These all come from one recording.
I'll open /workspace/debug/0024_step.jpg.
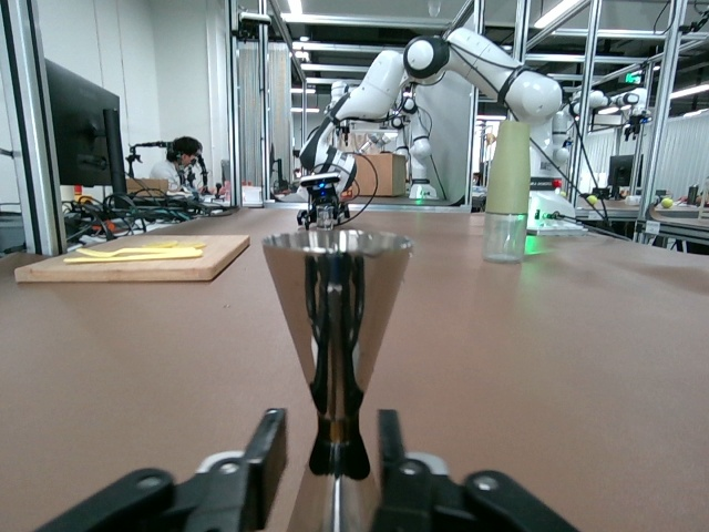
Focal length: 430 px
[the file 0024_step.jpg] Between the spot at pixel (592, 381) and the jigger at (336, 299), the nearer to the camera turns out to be the jigger at (336, 299).
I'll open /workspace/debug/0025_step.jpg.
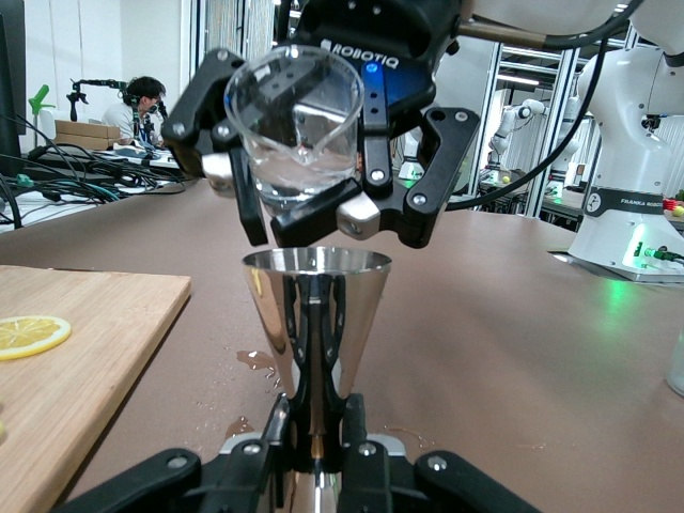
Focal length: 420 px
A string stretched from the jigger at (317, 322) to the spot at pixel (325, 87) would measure 0.112 metres.
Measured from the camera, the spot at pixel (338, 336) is 0.115 metres away.
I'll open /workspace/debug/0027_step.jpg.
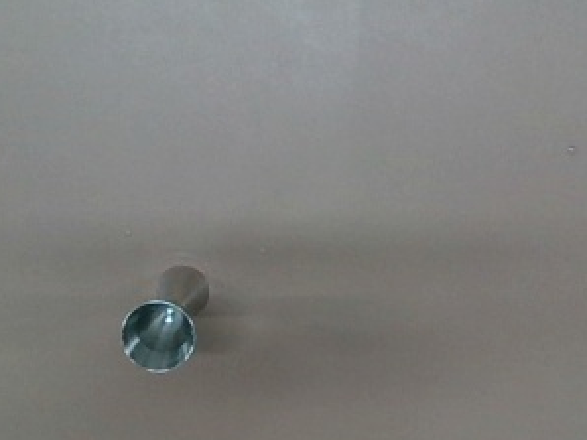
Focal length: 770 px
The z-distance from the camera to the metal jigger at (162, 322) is 0.521 metres.
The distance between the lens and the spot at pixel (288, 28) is 0.574 metres.
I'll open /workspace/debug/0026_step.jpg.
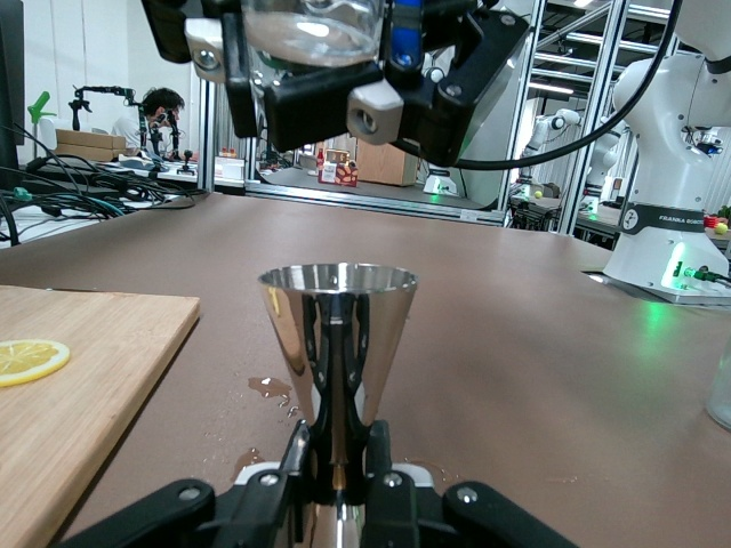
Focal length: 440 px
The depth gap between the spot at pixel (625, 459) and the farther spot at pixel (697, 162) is 0.435 metres.
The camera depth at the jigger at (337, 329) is 0.111 metres.
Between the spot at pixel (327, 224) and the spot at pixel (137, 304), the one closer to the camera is the spot at pixel (137, 304).
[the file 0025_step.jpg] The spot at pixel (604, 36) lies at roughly 0.264 metres from the camera.
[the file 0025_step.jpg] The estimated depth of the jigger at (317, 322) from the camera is 0.112 metres.
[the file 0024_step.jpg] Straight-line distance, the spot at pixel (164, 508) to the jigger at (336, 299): 0.068 metres.
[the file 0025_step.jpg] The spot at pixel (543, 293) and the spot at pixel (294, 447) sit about 0.545 metres from each other.
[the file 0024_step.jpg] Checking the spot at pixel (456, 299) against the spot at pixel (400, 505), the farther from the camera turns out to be the spot at pixel (456, 299).
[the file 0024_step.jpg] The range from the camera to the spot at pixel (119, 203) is 1.287 metres.
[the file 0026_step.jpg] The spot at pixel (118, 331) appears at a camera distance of 0.335 metres.
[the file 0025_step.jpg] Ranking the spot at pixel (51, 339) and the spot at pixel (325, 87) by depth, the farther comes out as the spot at pixel (51, 339).
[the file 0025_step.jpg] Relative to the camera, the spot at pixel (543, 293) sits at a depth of 0.586 metres.
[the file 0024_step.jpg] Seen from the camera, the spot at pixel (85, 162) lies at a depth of 1.243 metres.
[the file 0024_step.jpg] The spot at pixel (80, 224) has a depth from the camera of 0.905 metres.
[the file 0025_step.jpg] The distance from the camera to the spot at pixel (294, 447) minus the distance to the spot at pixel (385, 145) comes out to -0.069 metres.
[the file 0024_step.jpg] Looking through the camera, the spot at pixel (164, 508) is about 0.105 metres away.
